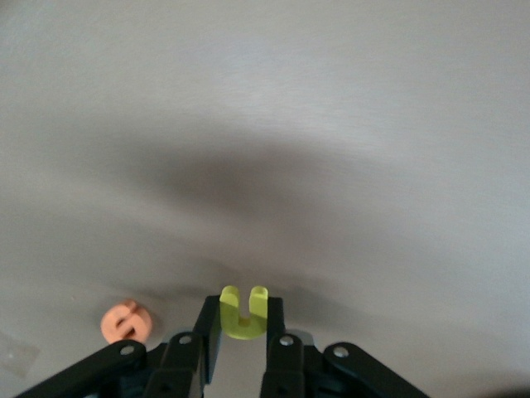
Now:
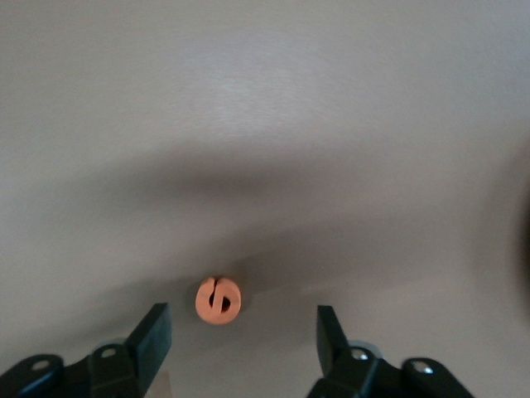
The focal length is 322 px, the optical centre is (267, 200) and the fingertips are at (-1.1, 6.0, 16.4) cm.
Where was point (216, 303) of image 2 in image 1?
[123, 329]
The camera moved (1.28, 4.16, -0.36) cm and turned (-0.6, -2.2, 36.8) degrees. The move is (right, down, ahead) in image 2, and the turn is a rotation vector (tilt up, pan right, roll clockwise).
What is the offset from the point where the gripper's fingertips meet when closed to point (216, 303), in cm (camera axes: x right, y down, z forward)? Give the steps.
In image 1: (123, 329)
Lens distortion: small
Corrected for the turn = (123, 329) rotated by (0.6, 2.2, -36.8) degrees = (240, 380)
Shift in y = 380 - 303 = 77 px
Pixels from centre = 380 - 200 = 180 px
Depth = (focal length × move down - pixels from centre × move ahead) / shift = (322 × 4.16 - 180 × (-0.36)) / 77 = (1339.52 - (-64.8)) / 77 = 1404.32 / 77 = 18.2 cm
Right of the camera = (x - centre x) × depth / focal length = (216 - 267) × 18.2 / 322 = -2.9 cm
Down from the camera = (y - centre y) × depth / focal length = (303 - 200) × 18.2 / 322 = 5.8 cm
Offset = (right, down, depth) - fingertips = (-2.9, 5.8, 18.2) - (-1.1, 6.0, 16.4) = (-1.8, -0.2, 1.8) cm
Between the fingers? no
